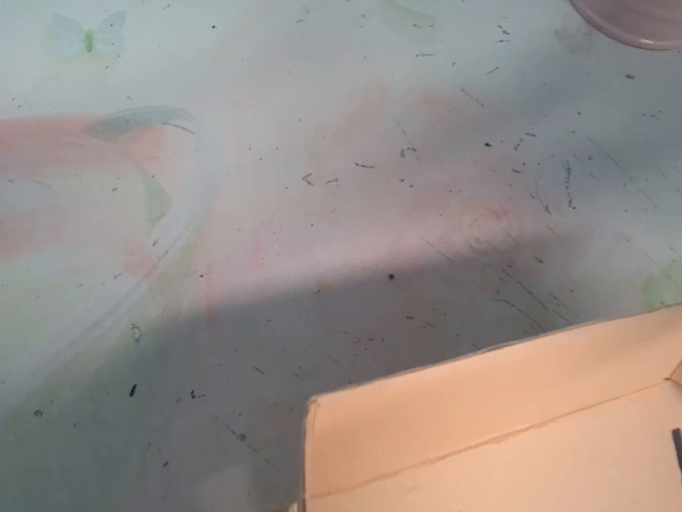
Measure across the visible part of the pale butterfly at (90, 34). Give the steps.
Real size ~ 4.1 cm
Opposite edges: (48, 36), (122, 33)
Size in pixels = sqrt((122 - 48)**2 + (36 - 33)**2) = 74 px
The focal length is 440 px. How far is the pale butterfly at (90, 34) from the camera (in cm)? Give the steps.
Distance = focal length * real size / size in pixels = 440 * 4.1 / 74 = 24.4 cm
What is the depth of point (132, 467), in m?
0.176
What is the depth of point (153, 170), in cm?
22.4
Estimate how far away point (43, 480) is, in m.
0.172
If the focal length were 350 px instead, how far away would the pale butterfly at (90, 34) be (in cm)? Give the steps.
Distance = focal length * real size / size in pixels = 350 * 4.1 / 74 = 19.4 cm
